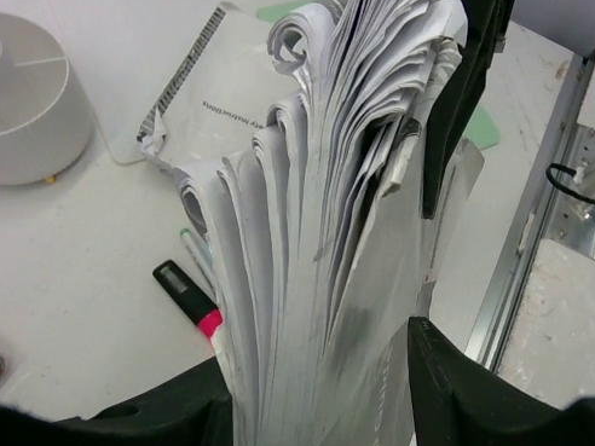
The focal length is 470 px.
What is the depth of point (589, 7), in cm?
70.0
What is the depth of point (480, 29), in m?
0.172
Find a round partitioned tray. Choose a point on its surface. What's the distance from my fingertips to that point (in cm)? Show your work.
Where the fingertips would meet: pixel (349, 325), depth ~ 14.9 cm
Round partitioned tray: pixel (33, 104), depth ~ 43.4 cm
Forward = object depth - fingertip depth = 43.4 - 14.9 = 28.5 cm
Right of the fingertips ~ -30.6 cm
Down from the fingertips ~ -17.3 cm
Total distance = sqrt(forward**2 + right**2 + down**2) = sqrt(28.5**2 + (-30.6)**2 + (-17.3)**2) = 45.3 cm
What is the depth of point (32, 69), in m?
0.428
